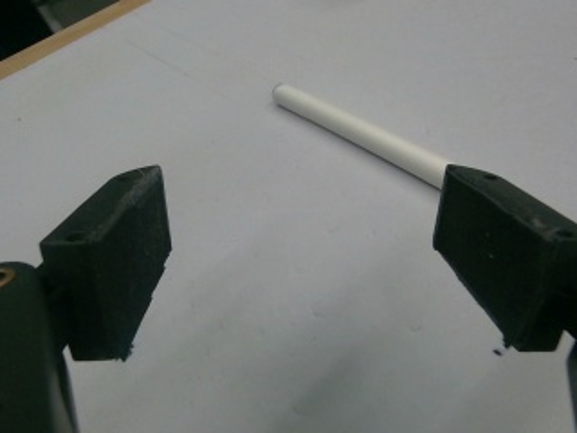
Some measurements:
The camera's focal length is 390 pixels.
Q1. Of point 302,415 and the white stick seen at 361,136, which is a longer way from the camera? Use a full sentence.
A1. Out of point 302,415 and the white stick seen at 361,136, the one further from the camera is the white stick seen at 361,136.

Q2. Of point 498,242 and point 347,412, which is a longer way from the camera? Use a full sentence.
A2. Out of point 498,242 and point 347,412, the one further from the camera is point 347,412.

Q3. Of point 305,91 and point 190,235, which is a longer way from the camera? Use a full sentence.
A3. Out of point 305,91 and point 190,235, the one further from the camera is point 305,91.

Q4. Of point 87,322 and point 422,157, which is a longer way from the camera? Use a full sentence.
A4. Out of point 87,322 and point 422,157, the one further from the camera is point 422,157.

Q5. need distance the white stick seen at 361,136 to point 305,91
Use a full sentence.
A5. The real-world distance between the white stick seen at 361,136 and point 305,91 is approximately 2.5 inches.

